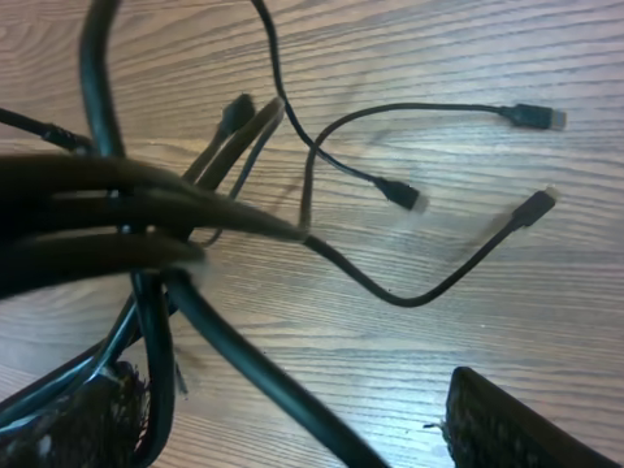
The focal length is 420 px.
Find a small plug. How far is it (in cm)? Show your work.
Location: (529, 116)
Edges: (501, 112), (565, 120)
Apparent span = sqrt((565 - 501)**2 + (120 - 112)**2) = 64 px
Real span ~ 4.4 cm
Depth = focal length * real span / apparent span = 420 * 4.4 / 64 = 28.9 cm
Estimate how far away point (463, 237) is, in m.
0.332
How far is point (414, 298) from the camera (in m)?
0.349
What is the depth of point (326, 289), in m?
0.374
